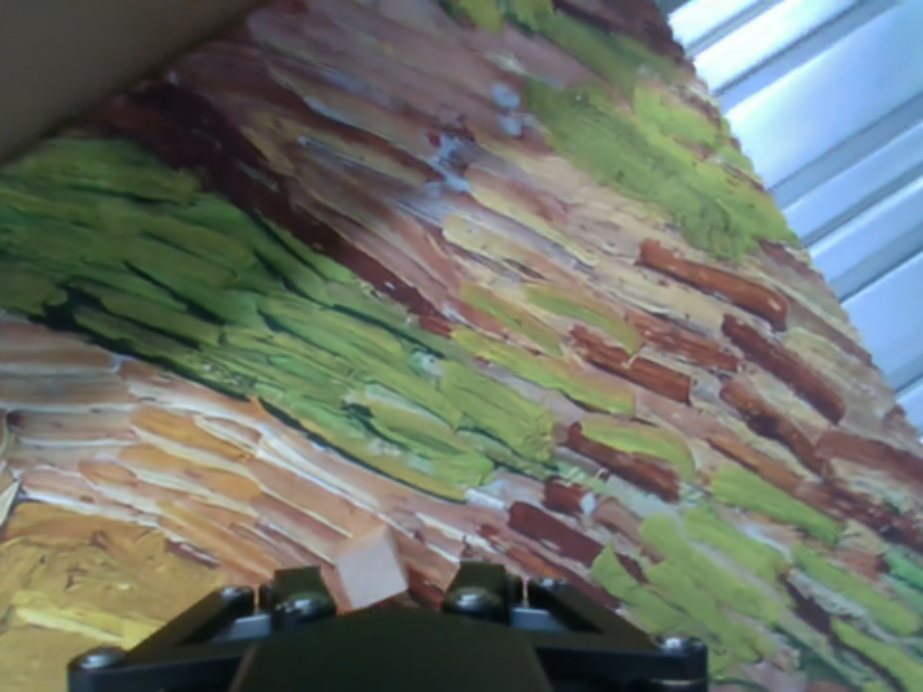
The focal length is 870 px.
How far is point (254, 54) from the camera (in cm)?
30.7
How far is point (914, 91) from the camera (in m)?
0.32
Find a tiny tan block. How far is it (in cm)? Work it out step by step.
Position in the image: (370, 568)
Edge pixels: (340, 578), (399, 556)
Size in pixels = sqrt((399 - 340)^2 + (578 - 556)^2) = 63 px
Real size ≈ 2.1 cm
Depth = focal length * real size / size in pixels = 870 * 2.1 / 63 = 29.0 cm
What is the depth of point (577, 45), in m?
0.31
